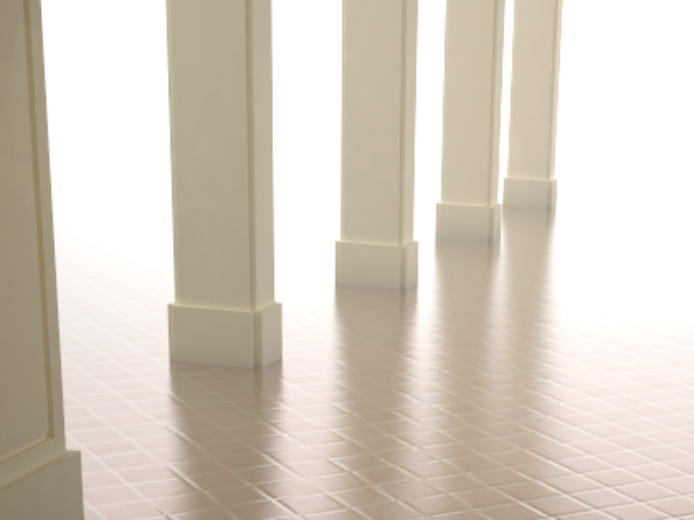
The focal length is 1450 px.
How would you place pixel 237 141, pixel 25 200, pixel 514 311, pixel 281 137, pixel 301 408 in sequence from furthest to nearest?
pixel 281 137
pixel 514 311
pixel 237 141
pixel 301 408
pixel 25 200

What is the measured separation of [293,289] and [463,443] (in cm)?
562

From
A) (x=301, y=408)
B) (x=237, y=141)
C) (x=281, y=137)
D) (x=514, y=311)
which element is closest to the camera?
(x=301, y=408)

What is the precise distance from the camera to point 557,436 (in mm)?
9179

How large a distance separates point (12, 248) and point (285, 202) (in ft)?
49.3

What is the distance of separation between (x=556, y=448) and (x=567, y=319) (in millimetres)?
4376

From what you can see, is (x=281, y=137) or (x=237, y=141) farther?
(x=281, y=137)

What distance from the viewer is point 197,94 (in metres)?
10.8

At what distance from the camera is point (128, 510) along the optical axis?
7632 mm

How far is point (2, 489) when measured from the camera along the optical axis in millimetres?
6612

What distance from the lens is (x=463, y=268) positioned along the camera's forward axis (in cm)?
1601

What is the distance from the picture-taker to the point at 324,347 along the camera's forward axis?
11767mm

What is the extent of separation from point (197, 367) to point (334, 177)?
14.8m

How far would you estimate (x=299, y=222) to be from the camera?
19532 mm

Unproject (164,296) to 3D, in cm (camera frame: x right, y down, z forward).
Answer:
(-169, 36, 1389)

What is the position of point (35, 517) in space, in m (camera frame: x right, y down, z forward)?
(-1.45, 1.20, 6.85)

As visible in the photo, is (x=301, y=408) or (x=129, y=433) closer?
(x=129, y=433)

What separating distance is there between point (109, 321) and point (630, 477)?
18.8 feet

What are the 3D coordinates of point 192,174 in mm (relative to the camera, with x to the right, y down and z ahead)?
(-1102, -595, 10945)

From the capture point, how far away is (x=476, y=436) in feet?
30.0

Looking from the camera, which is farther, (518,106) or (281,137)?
(281,137)

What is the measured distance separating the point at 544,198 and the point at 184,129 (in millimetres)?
11578

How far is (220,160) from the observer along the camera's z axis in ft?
35.6
